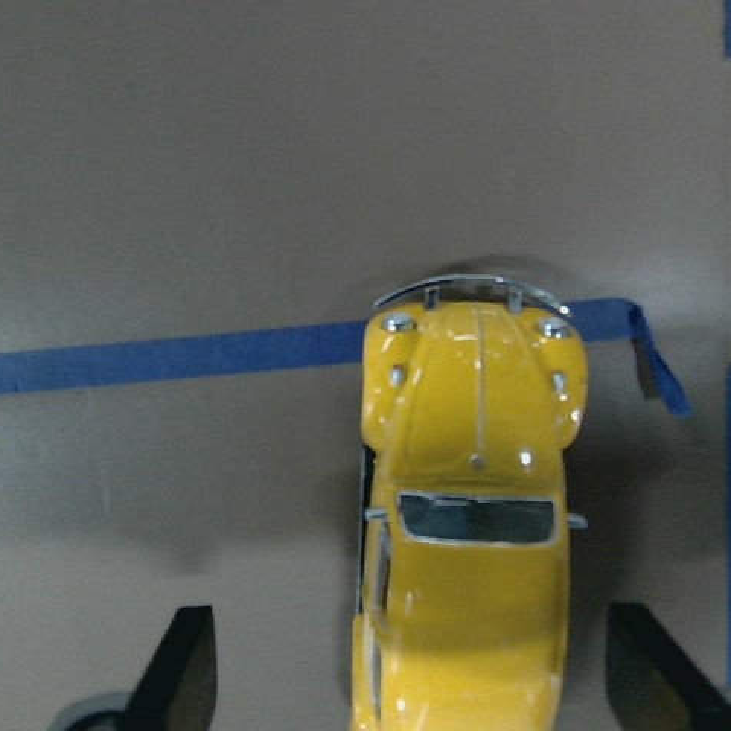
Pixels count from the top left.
<question>In the wrist image, what vertical offset does the yellow beetle car have from the end effector's pointing axis (centimeters)? Round it. Answer in JSON. Use signs: + is up.</question>
<answer>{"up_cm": 6}</answer>
<question>gripper has to go left to reach the yellow beetle car? Answer in JSON.</question>
<answer>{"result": false}</answer>
